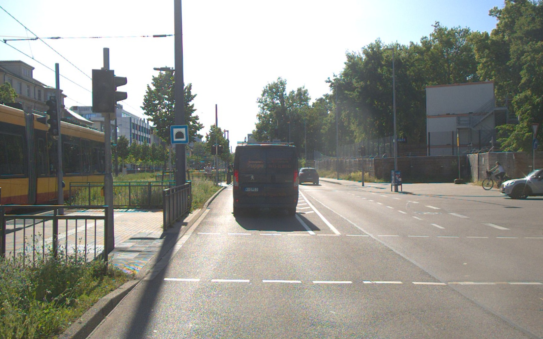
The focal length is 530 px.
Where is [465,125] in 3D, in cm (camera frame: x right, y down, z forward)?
(1771, -384, 4895)

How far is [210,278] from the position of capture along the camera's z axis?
24.7ft

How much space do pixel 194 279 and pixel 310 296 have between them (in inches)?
71.3

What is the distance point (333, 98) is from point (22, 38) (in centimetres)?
5684

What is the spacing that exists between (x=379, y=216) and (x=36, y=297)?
1331cm

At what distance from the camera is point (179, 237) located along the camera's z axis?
11413 millimetres

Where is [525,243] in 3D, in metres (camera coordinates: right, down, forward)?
(5.44, 1.51, 11.52)

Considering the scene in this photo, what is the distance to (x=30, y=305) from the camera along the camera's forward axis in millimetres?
4817

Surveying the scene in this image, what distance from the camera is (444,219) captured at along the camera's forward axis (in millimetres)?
16190

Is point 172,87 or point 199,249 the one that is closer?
point 199,249

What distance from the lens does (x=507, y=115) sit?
178 ft

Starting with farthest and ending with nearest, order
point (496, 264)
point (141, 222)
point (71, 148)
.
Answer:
1. point (71, 148)
2. point (141, 222)
3. point (496, 264)

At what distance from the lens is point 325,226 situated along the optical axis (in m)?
14.1

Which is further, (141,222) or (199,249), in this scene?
(141,222)

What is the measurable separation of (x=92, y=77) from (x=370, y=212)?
11.4m

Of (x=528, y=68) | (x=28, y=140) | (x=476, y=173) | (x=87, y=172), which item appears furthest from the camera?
(x=476, y=173)

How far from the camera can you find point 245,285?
7.03 metres

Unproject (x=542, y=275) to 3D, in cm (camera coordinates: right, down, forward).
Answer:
(405, 151, 805)

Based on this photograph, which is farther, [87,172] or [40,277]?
[87,172]

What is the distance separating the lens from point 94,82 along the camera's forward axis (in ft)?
30.6

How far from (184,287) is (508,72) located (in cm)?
7010

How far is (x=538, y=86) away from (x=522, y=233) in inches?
827

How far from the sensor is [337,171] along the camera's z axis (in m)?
58.6
